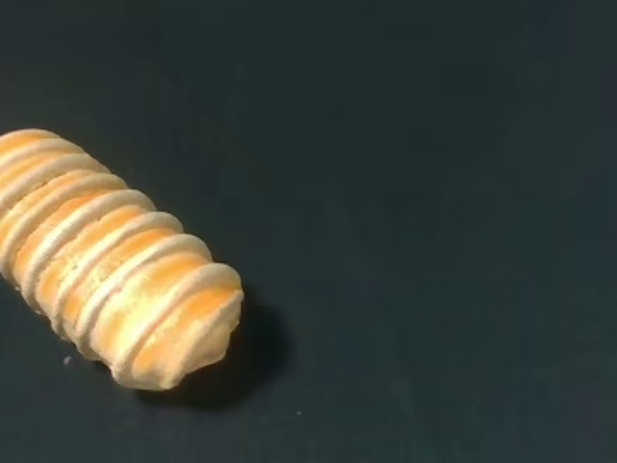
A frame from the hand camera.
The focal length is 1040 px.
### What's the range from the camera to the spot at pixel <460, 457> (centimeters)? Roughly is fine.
40

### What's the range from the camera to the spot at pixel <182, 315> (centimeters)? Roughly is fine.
39

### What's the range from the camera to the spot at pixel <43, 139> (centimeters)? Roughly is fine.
46

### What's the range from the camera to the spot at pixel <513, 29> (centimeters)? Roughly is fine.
58

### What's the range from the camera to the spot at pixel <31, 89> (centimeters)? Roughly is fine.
55

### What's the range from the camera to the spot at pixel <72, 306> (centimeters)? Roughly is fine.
41

